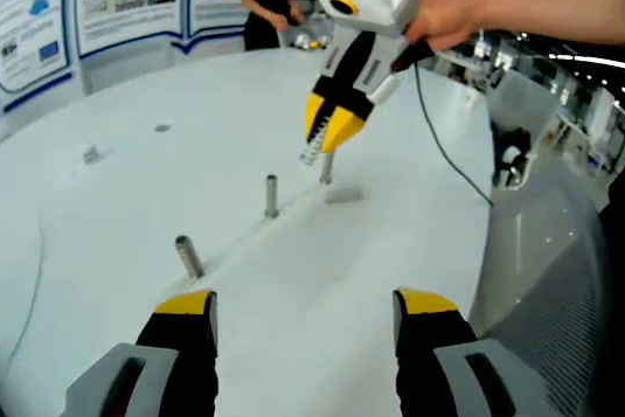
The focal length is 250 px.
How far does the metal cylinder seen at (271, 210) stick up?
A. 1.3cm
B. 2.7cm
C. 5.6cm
C. 5.6cm
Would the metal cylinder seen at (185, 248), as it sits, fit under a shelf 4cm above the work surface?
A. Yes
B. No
B. No
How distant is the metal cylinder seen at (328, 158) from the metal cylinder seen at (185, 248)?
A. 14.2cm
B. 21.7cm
B. 21.7cm
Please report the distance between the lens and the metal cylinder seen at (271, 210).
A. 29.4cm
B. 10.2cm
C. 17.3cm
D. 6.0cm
A. 29.4cm
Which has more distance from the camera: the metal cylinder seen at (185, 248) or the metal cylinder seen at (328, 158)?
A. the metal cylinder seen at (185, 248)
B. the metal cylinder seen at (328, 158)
B. the metal cylinder seen at (328, 158)
